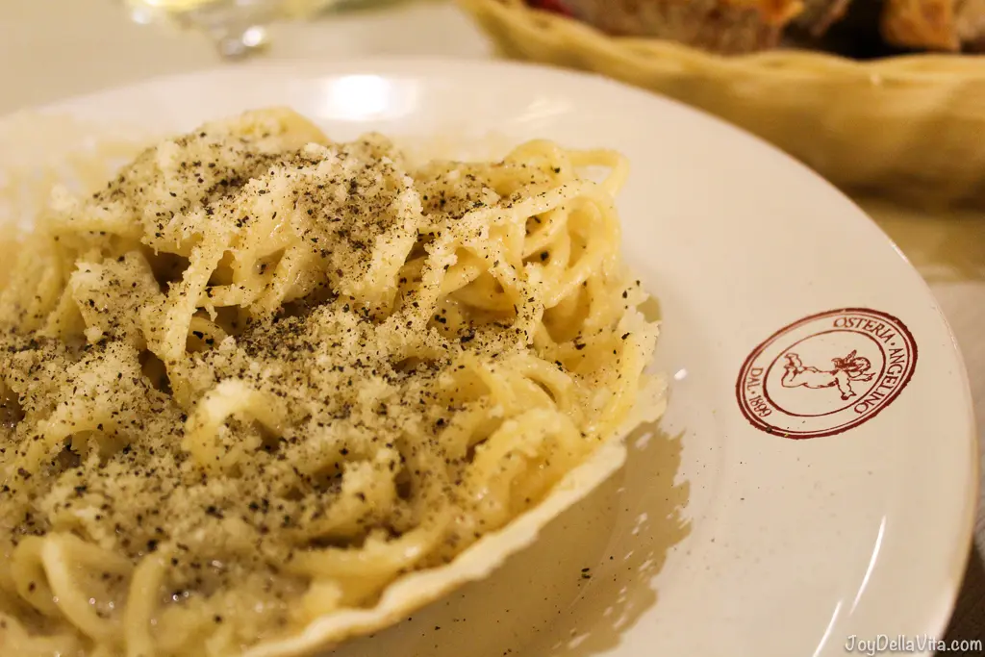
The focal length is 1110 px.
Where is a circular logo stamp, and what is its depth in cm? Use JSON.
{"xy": [826, 373], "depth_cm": 24.7}
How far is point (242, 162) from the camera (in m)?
0.28
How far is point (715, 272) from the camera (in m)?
0.29
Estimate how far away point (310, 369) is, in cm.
23.7
